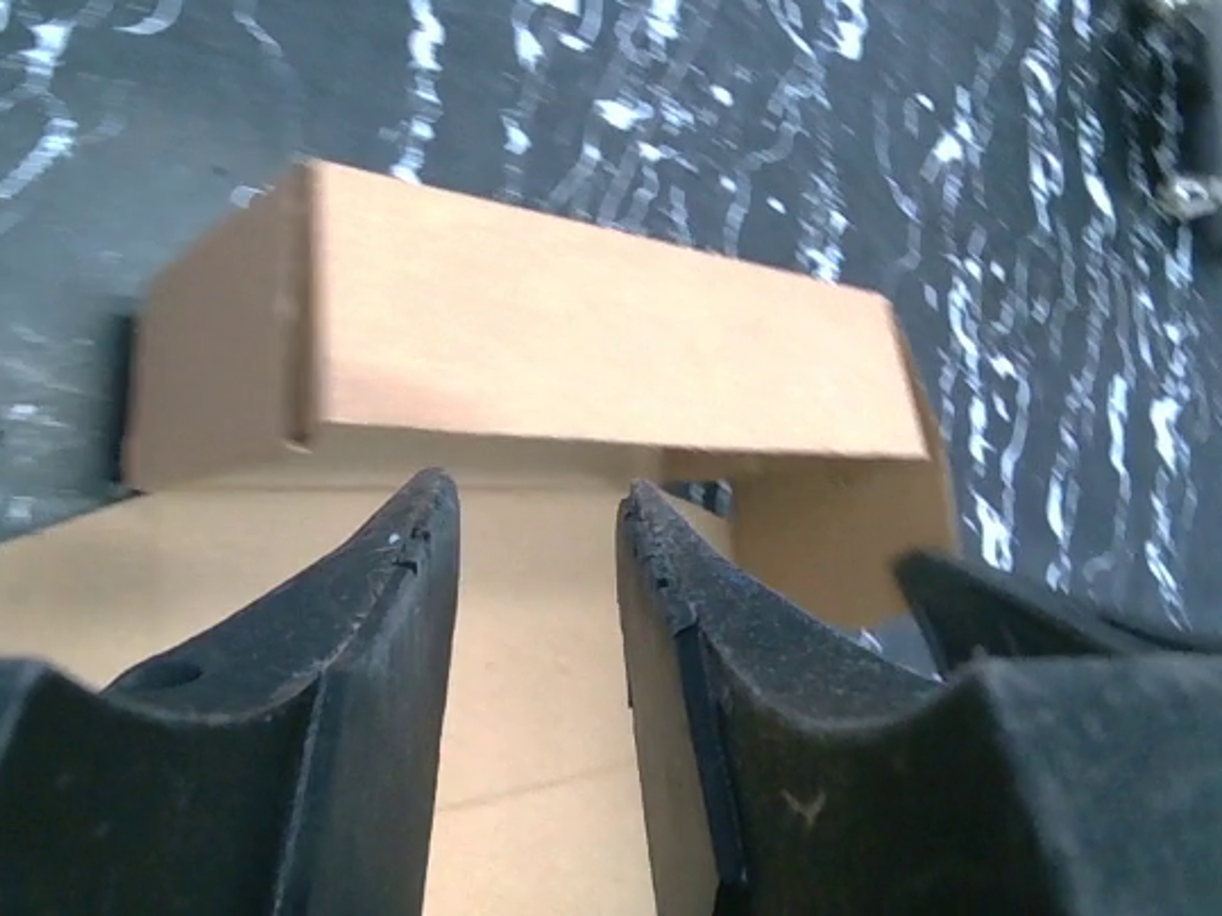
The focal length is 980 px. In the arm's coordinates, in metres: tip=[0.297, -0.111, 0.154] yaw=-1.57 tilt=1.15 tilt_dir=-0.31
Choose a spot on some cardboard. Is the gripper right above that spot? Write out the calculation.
Cardboard: at (395, 327)
Where the gripper would land: (244, 523)
Gap right in the picture ≈ -0.008 m (measured parallel to the ground, though from here the point appears right of the landing spot)
Gap up in the picture ≈ 0.032 m
Picture right, in the arm's axes = (cos(yaw), sin(yaw)) = (cos(-1.57), sin(-1.57)) = (0.001, -1.000)
Picture up, in the arm's axes = (-sin(yaw), cos(yaw)) = (1.000, 0.001)
Move = gap right · picture right + gap up · picture up = -0.008 · (0.001, -1.000) + 0.032 · (1.000, 0.001) = (0.032, 0.008) m
Target = tip + move = (0.297, -0.111) + (0.032, 0.008) = (0.329, -0.103) m
Length of the move = √(0.032² + 0.008²) = 0.033 m
Lined up (within 0.02 m)? 0.033 ≥ 0.02, so no
